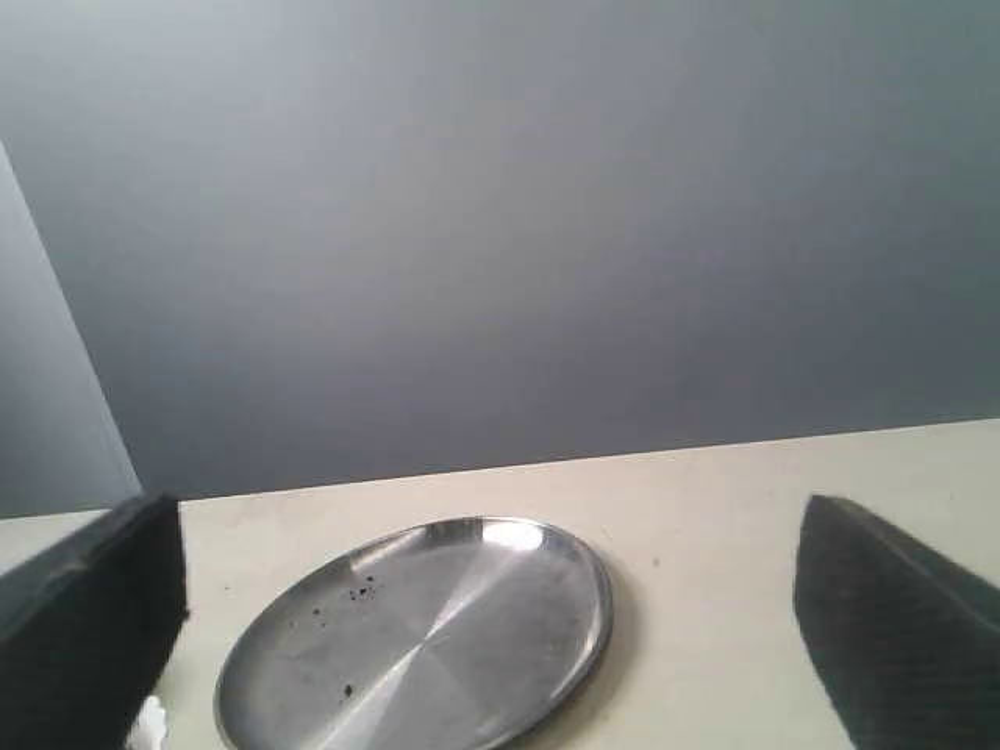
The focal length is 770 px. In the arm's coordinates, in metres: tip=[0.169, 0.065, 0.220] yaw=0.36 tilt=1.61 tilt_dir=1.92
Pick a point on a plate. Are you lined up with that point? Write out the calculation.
Plate: at (414, 641)
Going straight down, the gripper lands: below the picture
Error right in the picture ~ -0.109 m
Error up in the picture ~ 0.302 m
Picture right, in the arm's axes = (cos(yaw), sin(yaw)) = (cos(0.36), sin(0.36)) = (0.936, 0.352)
Picture up, in the arm's axes = (-sin(yaw), cos(yaw)) = (-0.352, 0.936)
Move = error right * picture right + error up * picture up = -0.109 * (0.936, 0.352) + 0.302 * (-0.352, 0.936) = (-0.208, 0.244) m
New position = tip + move = (0.169, 0.065) + (-0.208, 0.244) = (-0.039, 0.309) m
Length of the move = sqrt((-0.208)**2 + 0.244**2) = 0.321 m
Lined up (within 0.02 m)? 0.321 >= 0.02, so no
